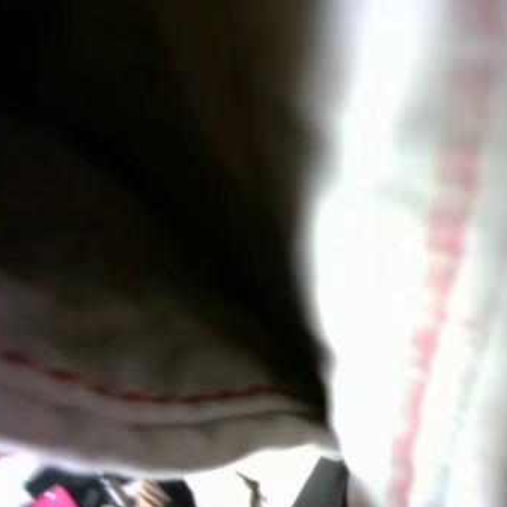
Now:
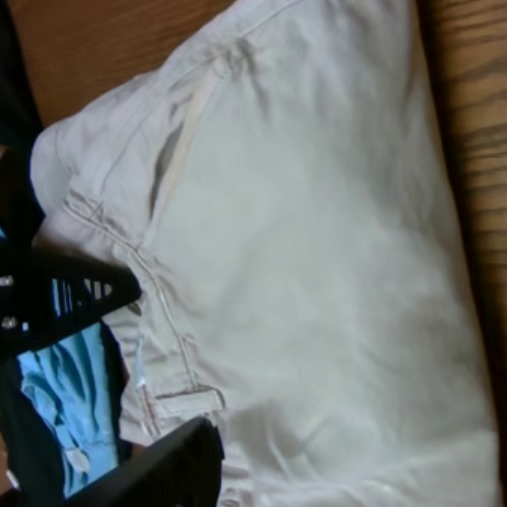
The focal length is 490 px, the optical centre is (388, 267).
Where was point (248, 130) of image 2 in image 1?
out of view
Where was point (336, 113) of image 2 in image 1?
out of view
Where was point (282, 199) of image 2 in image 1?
out of view
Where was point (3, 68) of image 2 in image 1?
out of view
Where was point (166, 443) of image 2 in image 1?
on the gripper
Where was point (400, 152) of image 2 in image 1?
out of view
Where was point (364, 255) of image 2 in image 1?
out of view
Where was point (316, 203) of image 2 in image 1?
out of view
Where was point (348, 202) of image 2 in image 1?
out of view
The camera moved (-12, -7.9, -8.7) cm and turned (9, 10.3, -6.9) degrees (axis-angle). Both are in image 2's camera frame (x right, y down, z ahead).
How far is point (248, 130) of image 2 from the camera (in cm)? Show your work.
In image 1: out of view, so can't triangulate
Depth ≈ 20.7 cm
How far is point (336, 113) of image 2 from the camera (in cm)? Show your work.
In image 1: out of view, so can't triangulate
Depth ≈ 18.9 cm
